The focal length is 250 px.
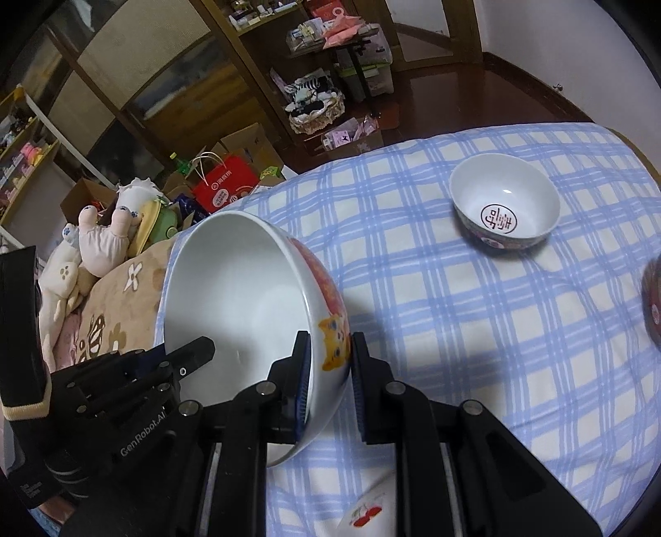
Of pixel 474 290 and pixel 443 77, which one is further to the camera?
pixel 443 77

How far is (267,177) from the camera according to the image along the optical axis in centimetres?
87.3

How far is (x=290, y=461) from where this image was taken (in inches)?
7.60

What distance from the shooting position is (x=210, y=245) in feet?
0.50

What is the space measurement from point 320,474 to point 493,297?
0.22 meters

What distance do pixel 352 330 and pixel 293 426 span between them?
6.72 inches

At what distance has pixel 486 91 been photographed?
3.305 ft

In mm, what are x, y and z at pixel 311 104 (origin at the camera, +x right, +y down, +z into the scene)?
(-80, -755, 954)

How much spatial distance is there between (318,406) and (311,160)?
116.4 cm

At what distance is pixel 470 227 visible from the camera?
0.639 ft

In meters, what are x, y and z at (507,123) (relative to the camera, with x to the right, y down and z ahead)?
(0.867, -0.731, 0.847)

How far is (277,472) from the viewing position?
190mm

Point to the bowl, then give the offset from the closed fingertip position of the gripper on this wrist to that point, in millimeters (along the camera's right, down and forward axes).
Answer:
(244,289), offset (-62, -25, 45)

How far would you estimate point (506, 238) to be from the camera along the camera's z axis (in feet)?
0.54

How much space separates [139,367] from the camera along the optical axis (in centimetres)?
12.7

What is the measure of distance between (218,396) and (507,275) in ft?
0.85

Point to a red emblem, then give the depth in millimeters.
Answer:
(502, 210), 219 millimeters

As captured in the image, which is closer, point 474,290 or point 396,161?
point 474,290

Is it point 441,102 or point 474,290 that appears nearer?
point 474,290
